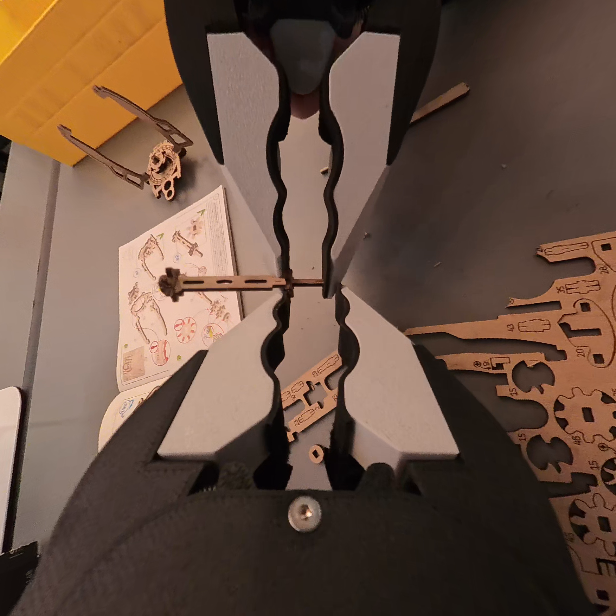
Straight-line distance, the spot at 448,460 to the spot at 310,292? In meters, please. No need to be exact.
0.15
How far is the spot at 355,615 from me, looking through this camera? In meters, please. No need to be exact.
0.04
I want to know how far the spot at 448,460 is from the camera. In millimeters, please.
61
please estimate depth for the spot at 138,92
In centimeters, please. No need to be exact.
33
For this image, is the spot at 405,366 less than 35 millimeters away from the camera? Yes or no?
no
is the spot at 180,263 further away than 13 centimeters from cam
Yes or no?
yes
